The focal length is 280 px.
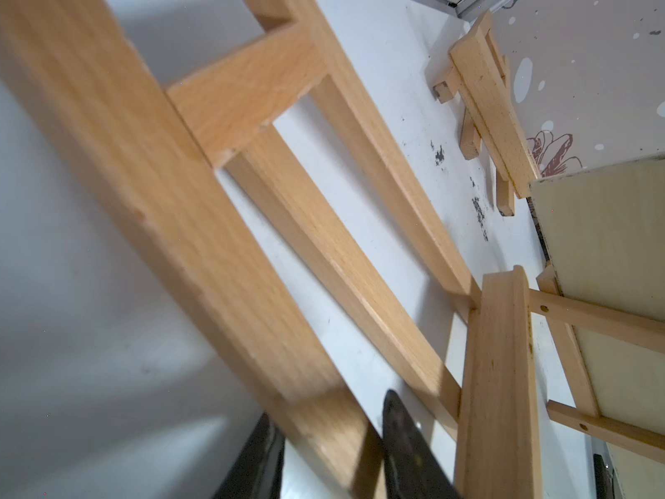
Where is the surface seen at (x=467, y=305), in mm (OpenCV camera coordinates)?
(94, 36, 196)

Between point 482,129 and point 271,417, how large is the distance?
1.089ft

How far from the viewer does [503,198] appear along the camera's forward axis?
33.2cm

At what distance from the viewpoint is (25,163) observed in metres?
0.065

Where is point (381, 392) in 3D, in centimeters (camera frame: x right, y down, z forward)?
(2.4, 6.6, 14.0)

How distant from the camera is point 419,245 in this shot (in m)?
0.171

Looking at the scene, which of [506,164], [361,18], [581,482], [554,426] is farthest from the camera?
[581,482]

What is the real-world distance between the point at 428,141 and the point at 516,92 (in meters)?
0.421

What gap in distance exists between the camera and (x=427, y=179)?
227 mm

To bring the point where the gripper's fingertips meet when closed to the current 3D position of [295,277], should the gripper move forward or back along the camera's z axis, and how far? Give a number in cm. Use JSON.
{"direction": "forward", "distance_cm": 2.0}

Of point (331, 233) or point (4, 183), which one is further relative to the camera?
point (331, 233)

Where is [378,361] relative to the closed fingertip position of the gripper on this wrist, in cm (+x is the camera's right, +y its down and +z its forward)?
(2.3, 0.4, 4.7)

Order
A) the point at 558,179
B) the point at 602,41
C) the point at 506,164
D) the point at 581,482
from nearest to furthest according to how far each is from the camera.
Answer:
1. the point at 558,179
2. the point at 506,164
3. the point at 581,482
4. the point at 602,41

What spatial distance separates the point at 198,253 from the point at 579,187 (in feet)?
0.939

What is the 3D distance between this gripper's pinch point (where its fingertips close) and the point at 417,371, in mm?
64

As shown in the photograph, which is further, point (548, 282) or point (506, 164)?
point (506, 164)

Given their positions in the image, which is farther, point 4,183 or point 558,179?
point 558,179

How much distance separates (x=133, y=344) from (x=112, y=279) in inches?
0.68

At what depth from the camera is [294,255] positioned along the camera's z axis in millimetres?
117

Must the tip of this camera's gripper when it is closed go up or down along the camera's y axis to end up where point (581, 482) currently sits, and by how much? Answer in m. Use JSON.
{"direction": "down", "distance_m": 0.258}

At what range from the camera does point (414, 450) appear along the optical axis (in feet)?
0.228

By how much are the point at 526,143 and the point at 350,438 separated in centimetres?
34.9

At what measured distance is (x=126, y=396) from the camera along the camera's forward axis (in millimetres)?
72

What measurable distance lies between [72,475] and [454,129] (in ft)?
1.129

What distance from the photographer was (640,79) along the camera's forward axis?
41.7 centimetres

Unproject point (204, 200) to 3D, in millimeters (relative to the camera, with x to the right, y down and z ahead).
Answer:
(-29, -11, 64)

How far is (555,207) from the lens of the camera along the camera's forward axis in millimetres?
248
